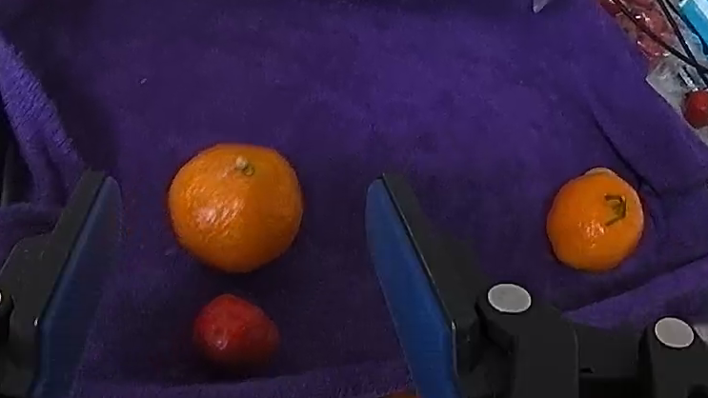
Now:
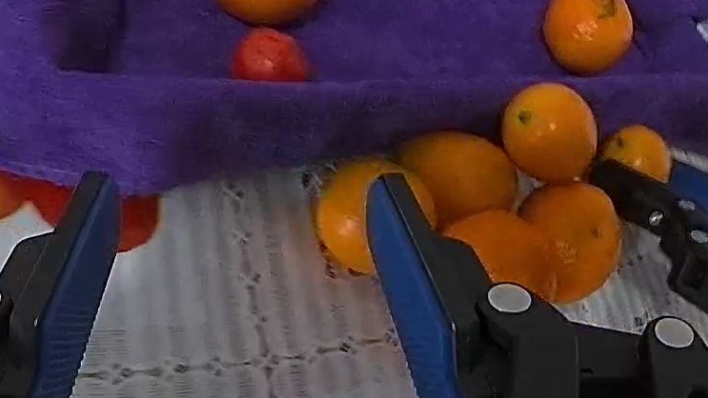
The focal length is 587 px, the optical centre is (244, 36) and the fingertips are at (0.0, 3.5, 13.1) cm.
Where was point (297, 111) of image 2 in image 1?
out of view
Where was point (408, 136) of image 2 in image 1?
out of view
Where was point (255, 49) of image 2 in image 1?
[217, 325]
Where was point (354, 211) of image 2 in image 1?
out of view
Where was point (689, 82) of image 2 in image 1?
[699, 274]
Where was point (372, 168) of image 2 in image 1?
out of view
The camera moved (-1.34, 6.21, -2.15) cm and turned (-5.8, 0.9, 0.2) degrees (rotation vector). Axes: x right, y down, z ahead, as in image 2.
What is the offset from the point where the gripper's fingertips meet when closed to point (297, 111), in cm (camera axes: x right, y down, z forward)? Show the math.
In image 1: out of view, so can't triangulate
Depth ≈ 15.9 cm
Right of the camera = (x − centre x) × depth / focal length = (297 − 244) × 15.9 / 587 = 1.4 cm
Down from the camera = (y − centre y) × depth / focal length = (111 − 36) × 15.9 / 587 = 2.0 cm
From the fingertips = (right, down, depth) − fingertips = (1.4, 2.0, 15.9) − (0.0, 3.5, 13.1) = (1.4, -1.5, 2.8) cm
Would closing now pinch that exact spot? no
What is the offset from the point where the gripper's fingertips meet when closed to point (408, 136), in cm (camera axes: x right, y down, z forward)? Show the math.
In image 1: out of view, so can't triangulate
Depth ≈ 17.8 cm
Right of the camera ≈ 5.2 cm
Down from the camera ≈ 3.2 cm
From the fingertips = (right, down, depth) − fingertips = (5.2, 3.2, 17.8) − (0.0, 3.5, 13.1) = (5.2, -0.3, 4.7) cm
Would closing now pinch that exact spot? no
